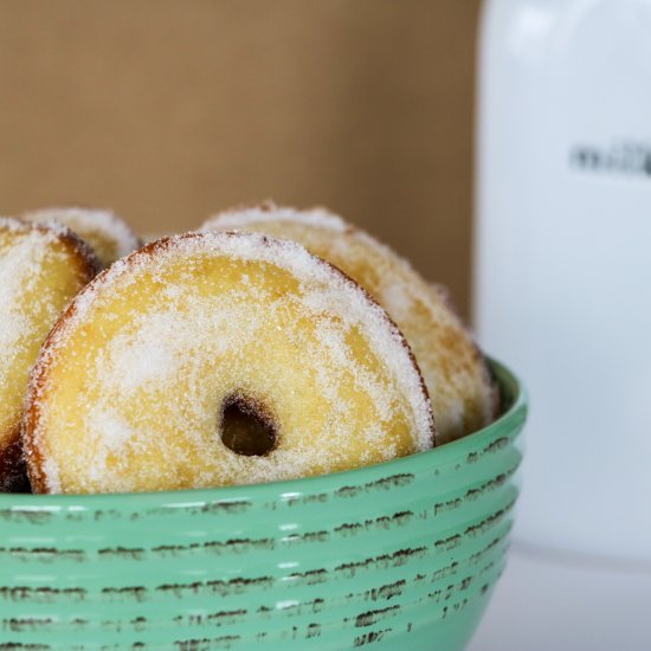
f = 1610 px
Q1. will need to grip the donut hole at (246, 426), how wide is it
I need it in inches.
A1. ~0.4 inches

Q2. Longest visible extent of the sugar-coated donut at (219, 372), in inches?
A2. ~3.1 inches

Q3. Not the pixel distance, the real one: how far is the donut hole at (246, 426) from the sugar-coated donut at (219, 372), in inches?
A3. ~0.6 inches

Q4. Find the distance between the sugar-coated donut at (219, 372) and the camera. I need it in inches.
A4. ~13.0 inches

